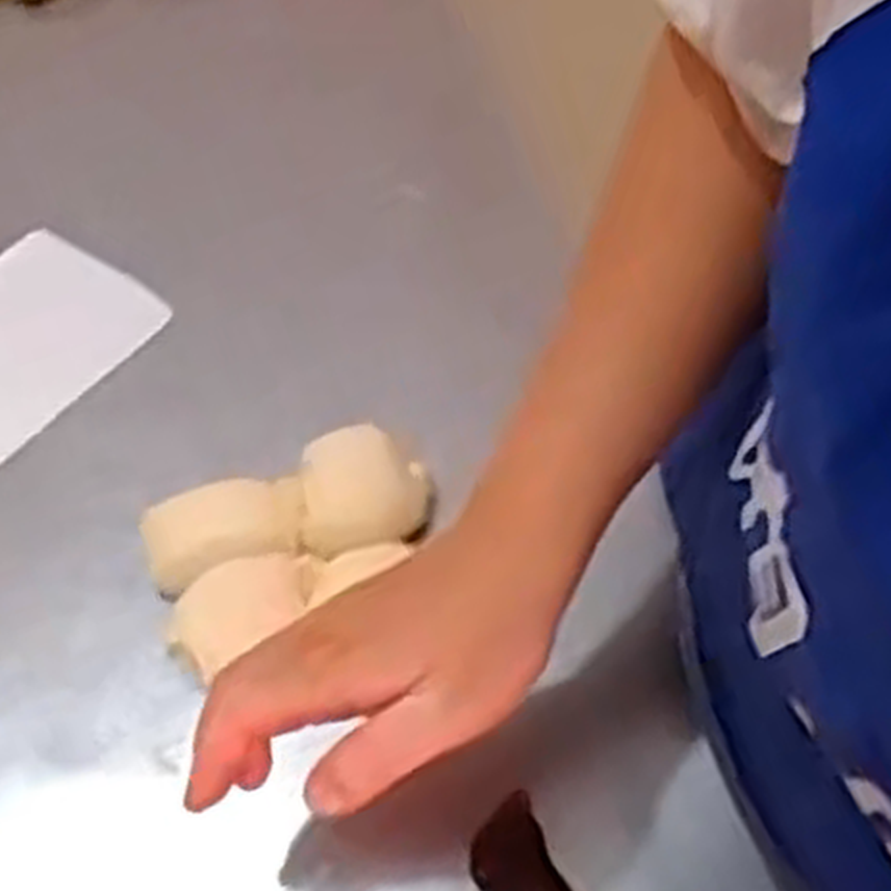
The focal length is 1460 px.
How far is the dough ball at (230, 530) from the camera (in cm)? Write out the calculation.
Endpoints: (145, 555), (297, 502)
Physical size ≈ 7.6 cm
Size in the image = √((297 − 145)² + (555 − 502)²) = 161 px
Depth = focal length × physical size / size in the image = 1460 × 7.6 / 161 = 68.9 cm
